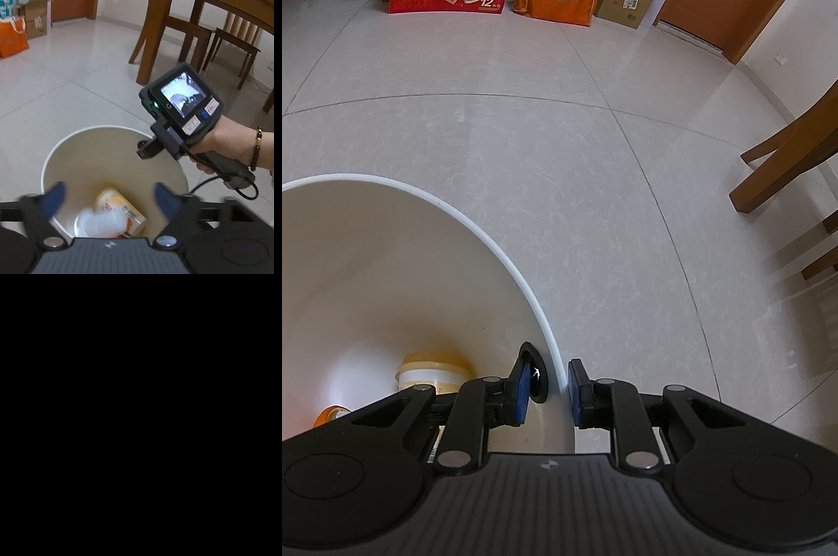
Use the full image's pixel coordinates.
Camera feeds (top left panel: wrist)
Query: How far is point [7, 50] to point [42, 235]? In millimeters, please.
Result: Roughly 1380 mm.
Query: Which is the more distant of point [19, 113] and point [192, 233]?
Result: Point [19, 113].
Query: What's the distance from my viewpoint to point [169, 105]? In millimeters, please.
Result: Roughly 208 mm.
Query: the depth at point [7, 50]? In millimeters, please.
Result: Roughly 961 mm.
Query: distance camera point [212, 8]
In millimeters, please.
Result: Roughly 1362 mm.
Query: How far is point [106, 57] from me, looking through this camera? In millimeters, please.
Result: Roughly 1153 mm.
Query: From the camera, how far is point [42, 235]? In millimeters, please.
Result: Roughly 57 mm.
